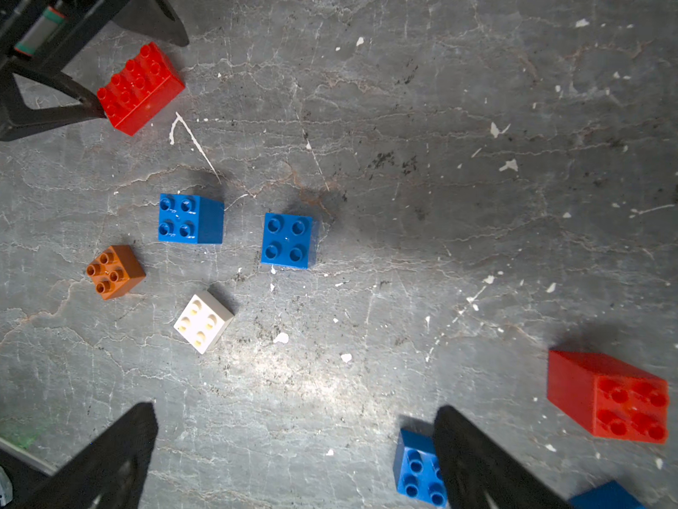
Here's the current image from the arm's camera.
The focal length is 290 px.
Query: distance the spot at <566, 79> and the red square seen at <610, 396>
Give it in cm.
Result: 17.8 centimeters
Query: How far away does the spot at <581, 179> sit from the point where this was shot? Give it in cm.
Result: 20.9 centimeters
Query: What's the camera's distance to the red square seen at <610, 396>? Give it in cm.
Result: 17.2 centimeters
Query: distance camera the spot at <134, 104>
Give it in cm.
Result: 20.1 centimeters
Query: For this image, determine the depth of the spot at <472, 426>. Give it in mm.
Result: 85 millimeters
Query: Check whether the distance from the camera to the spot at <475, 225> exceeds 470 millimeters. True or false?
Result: False
